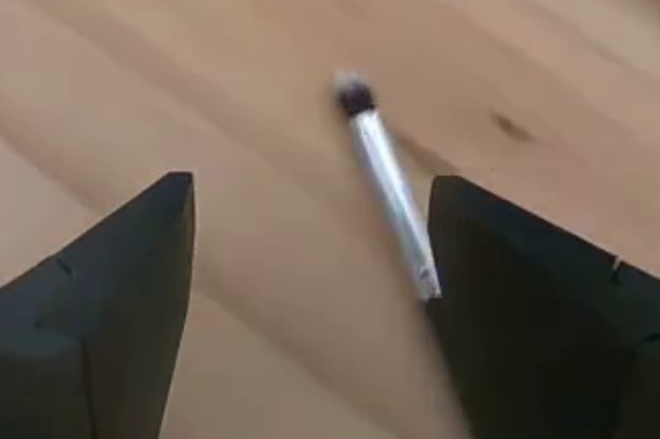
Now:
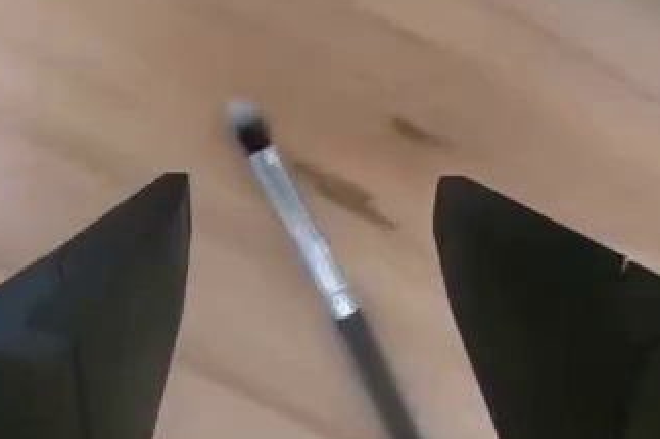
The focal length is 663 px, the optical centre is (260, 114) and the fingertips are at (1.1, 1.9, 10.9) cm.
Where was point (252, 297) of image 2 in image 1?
[343, 265]
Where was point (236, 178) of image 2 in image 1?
[339, 140]
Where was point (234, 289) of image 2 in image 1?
[330, 256]
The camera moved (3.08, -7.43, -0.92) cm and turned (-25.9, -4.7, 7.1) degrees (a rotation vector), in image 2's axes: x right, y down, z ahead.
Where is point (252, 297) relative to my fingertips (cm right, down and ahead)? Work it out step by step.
In image 1: (343, 265)
Lens distortion: small
With the camera's turn undone = (343, 265) rotated by (25.9, 4.7, -7.1) degrees = (400, -55)
Shift in y = -55 - 297 = -352 px
Pixels from centre = -55 - 114 = -169 px
Depth = (focal length * move down - pixels from centre * move ahead) / shift = (663 * (-7.43) - (-169) * (-0.92)) / (-352) = (-4926.09 - 155.48) / (-352) = -5081.57 / (-352) = 14.4 cm
Right of the camera = (x - centre x) * depth / focal length = (252 - 260) * 14.4 / 663 = -0.2 cm
Down from the camera = (y - centre y) * depth / focal length = (297 - 114) * 14.4 / 663 = 4.0 cm
Offset = (right, down, depth) - fingertips = (-0.2, 4.0, 14.4) - (1.1, 1.9, 10.9) = (-1.3, 2.1, 3.5) cm
Is that point where the fingertips would close? no
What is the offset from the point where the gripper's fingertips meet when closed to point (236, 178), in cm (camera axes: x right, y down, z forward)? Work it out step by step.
In image 1: (339, 140)
Lens distortion: small
With the camera's turn undone = (339, 140) rotated by (25.9, 4.7, -7.1) degrees = (389, -193)
Shift in y = -193 - 178 = -371 px
Pixels from centre = -193 - 114 = -307 px
Depth = (focal length * move down - pixels from centre * move ahead) / shift = (663 * (-7.43) - (-307) * (-0.92)) / (-371) = (-4926.09 - 282.44) / (-371) = -5208.53 / (-371) = 14.0 cm
Right of the camera = (x - centre x) * depth / focal length = (236 - 260) * 14.0 / 663 = -0.5 cm
Down from the camera = (y - centre y) * depth / focal length = (178 - 114) * 14.0 / 663 = 1.4 cm
Offset = (right, down, depth) - fingertips = (-0.5, 1.4, 14.0) - (1.1, 1.9, 10.9) = (-1.6, -0.5, 3.1) cm
Is that point where the fingertips would close? no
